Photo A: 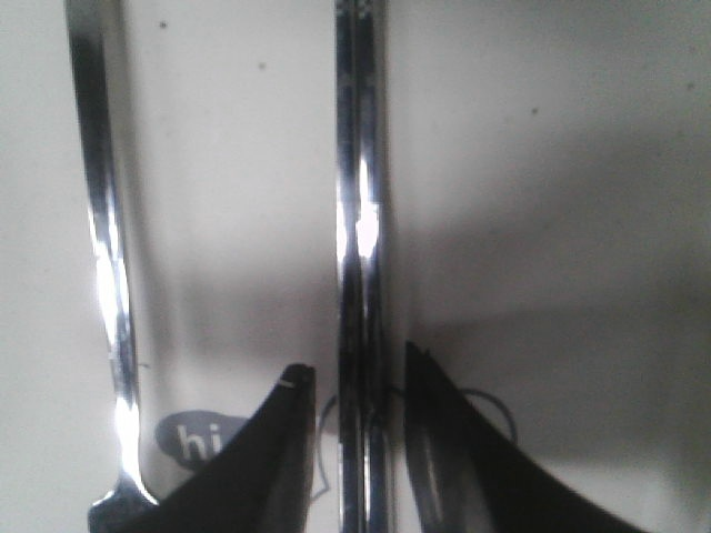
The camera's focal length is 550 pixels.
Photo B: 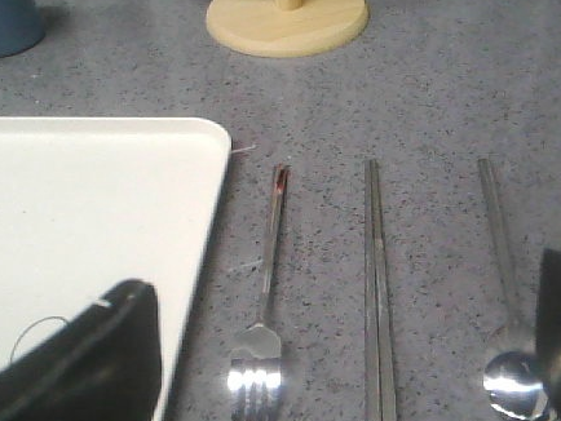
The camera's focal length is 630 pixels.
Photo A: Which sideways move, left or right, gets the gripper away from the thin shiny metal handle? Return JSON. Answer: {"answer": "right"}
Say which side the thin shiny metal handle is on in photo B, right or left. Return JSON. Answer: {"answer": "right"}
